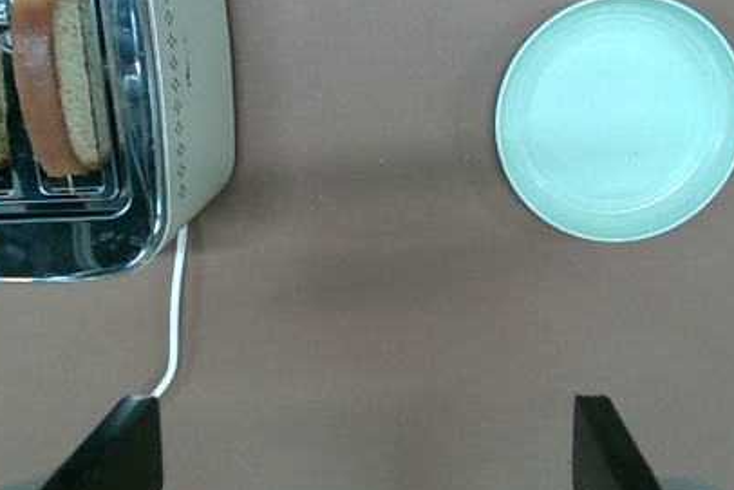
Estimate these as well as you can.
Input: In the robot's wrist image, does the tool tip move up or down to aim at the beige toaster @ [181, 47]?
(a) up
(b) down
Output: a
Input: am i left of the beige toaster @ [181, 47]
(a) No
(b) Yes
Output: a
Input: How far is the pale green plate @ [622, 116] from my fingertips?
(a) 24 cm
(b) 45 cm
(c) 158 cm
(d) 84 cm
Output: b
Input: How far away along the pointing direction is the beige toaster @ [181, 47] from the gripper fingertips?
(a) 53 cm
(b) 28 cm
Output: b
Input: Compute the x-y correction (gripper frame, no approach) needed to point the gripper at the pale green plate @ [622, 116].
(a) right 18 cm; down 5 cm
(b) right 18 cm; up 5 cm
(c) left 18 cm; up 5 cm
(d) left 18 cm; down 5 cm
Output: b
